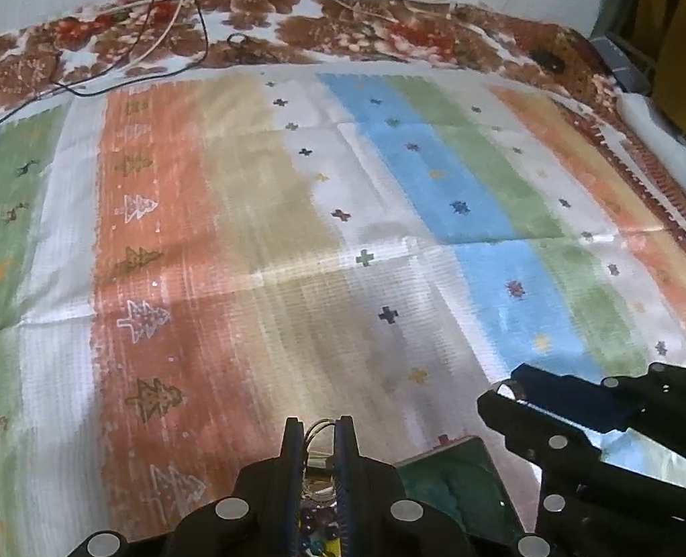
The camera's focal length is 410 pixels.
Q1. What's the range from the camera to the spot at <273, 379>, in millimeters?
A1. 281mm.

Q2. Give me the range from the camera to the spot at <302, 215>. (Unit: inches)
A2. 15.0in.

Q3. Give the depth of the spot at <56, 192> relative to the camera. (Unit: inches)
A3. 13.9in.

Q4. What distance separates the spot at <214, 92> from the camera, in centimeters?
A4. 50.8cm.

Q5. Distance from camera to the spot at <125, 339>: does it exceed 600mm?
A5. No.

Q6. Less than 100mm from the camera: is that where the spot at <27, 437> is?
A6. No.

